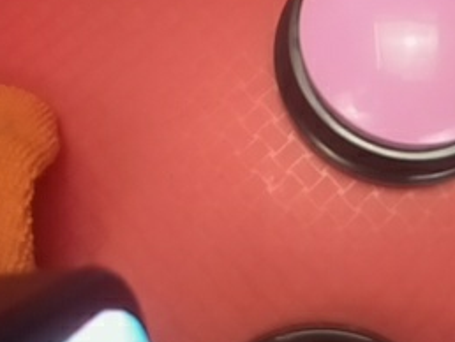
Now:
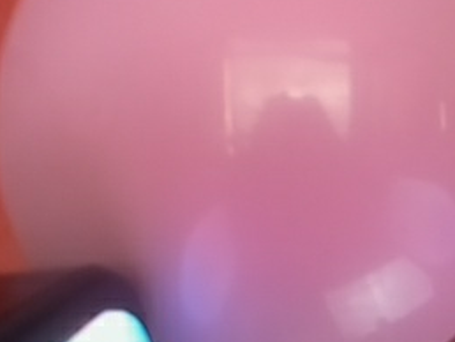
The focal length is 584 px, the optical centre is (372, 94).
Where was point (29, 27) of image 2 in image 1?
out of view
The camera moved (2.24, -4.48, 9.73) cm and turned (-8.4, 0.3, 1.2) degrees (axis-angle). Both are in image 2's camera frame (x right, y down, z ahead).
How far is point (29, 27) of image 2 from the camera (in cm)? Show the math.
Match in image 1: out of view, so can't triangulate
Depth by eye ≈ 6.9 cm
